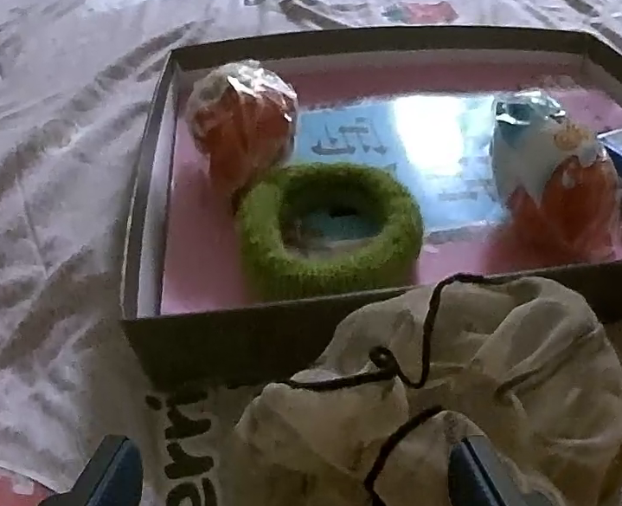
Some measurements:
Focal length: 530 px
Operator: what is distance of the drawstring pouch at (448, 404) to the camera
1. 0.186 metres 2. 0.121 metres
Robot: 2. 0.121 metres
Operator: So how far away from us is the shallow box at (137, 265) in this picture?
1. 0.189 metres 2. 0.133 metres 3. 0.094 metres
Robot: 1. 0.189 metres
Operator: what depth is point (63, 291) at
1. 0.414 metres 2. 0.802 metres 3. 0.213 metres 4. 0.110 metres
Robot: 3. 0.213 metres
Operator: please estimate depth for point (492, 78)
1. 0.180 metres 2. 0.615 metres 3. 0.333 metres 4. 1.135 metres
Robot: 3. 0.333 metres
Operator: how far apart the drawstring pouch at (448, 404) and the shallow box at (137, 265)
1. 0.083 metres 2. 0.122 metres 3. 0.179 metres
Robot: 2. 0.122 metres
